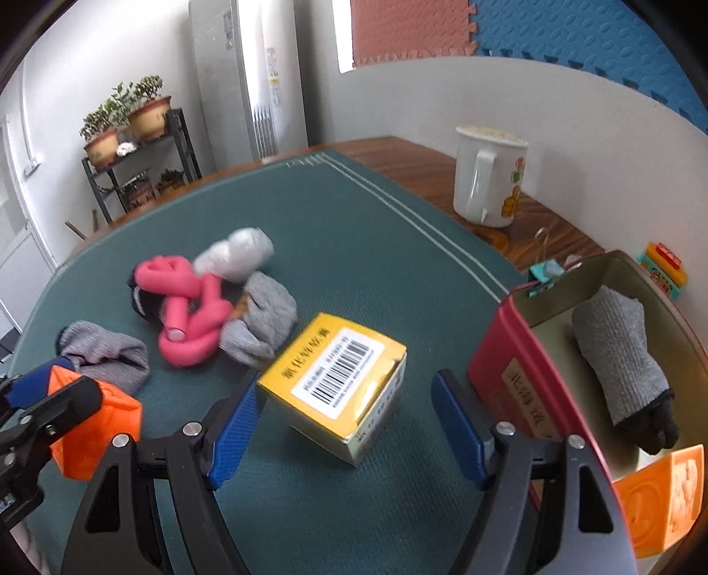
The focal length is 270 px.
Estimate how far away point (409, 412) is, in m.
0.137
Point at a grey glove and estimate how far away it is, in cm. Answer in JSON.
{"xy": [252, 338], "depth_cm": 13.8}
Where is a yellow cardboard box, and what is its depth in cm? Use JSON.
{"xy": [337, 378], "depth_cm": 9.7}
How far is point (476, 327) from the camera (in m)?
0.171
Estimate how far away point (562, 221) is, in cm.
27.9
